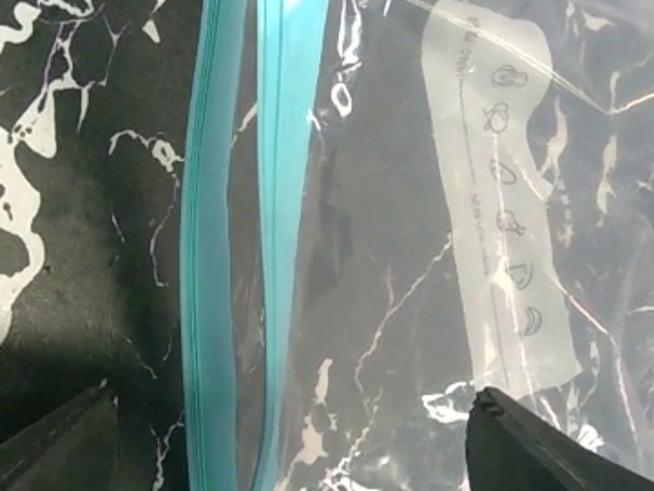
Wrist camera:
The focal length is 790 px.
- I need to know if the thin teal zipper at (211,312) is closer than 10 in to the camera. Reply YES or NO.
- YES
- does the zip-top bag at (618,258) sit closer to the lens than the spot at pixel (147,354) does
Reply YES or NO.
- NO
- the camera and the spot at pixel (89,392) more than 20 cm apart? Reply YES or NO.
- NO
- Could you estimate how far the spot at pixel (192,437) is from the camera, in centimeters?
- About 16 cm.
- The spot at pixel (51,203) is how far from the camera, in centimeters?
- It's roughly 15 cm from the lens.
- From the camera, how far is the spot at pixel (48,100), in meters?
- Roughly 0.15 m.
